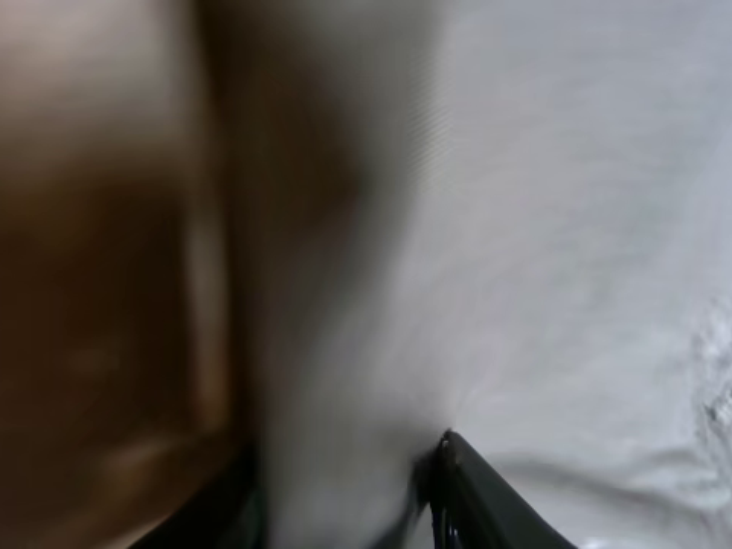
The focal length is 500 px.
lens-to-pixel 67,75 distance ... 3.0in
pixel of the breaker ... Can't see any breaker
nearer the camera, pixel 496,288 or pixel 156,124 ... Pixel 156,124
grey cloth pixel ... 587,229
